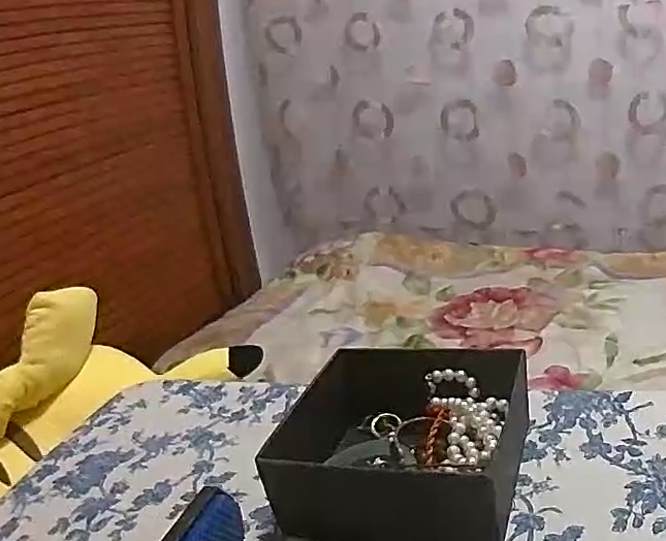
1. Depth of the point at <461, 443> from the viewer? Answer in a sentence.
The range from the camera to the point at <461, 443> is 0.36 m.
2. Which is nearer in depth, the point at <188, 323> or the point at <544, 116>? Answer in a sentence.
Of the point at <188, 323> and the point at <544, 116>, the shallower in depth is the point at <188, 323>.
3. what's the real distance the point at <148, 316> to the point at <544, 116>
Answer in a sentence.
The actual distance between the point at <148, 316> and the point at <544, 116> is close to 1.45 m.
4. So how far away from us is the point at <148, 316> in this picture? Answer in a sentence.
In camera coordinates, the point at <148, 316> has a depth of 1.30 m.
